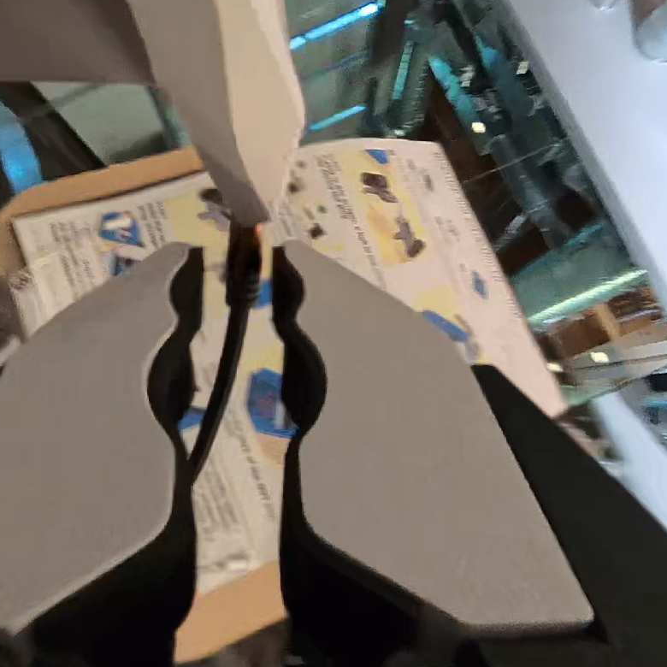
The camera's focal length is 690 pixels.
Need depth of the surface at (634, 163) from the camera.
roughly 113.5 in
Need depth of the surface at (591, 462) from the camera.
roughly 3.4 in
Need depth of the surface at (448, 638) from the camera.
roughly 2.6 in
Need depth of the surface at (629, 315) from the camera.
roughly 168.1 in
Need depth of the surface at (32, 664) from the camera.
roughly 2.4 in
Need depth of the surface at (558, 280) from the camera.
roughly 192.9 in
